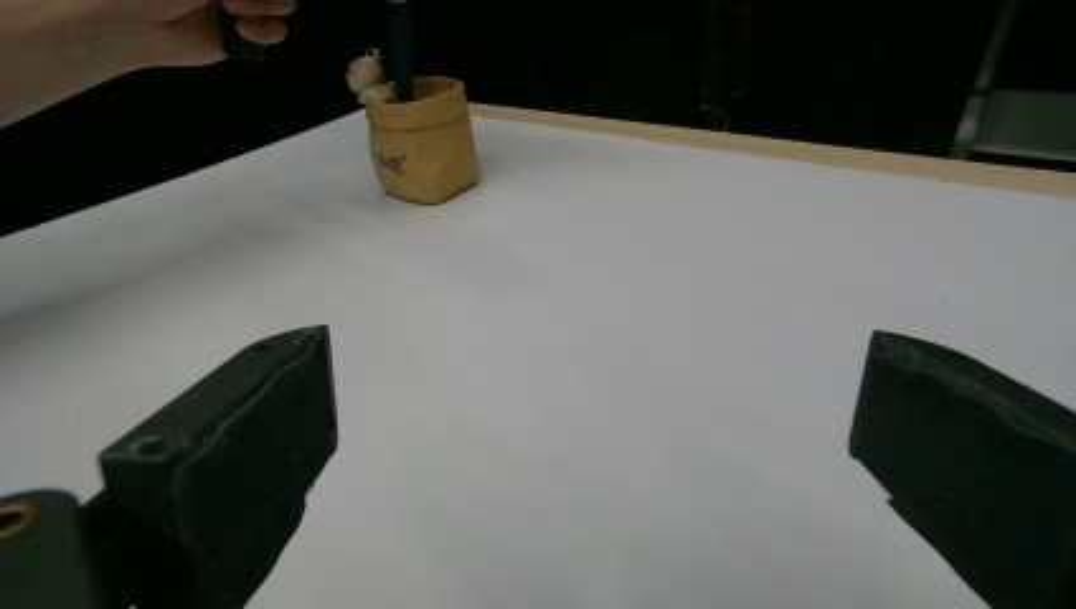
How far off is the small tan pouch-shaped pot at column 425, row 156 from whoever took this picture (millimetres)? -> Its depth is about 399 mm.
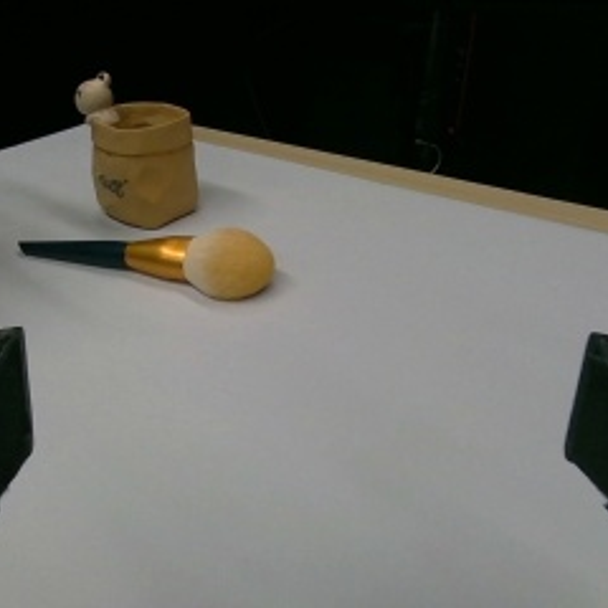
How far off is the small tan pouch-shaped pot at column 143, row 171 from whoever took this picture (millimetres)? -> Its depth is about 398 mm.
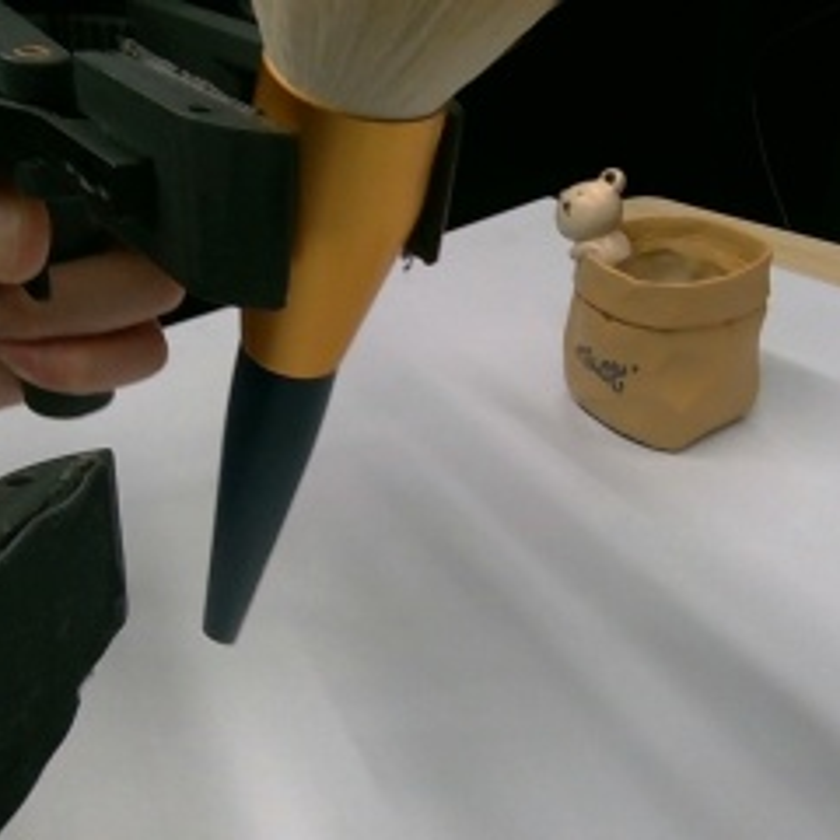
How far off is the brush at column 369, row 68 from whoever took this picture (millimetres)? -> Its depth is about 80 mm.
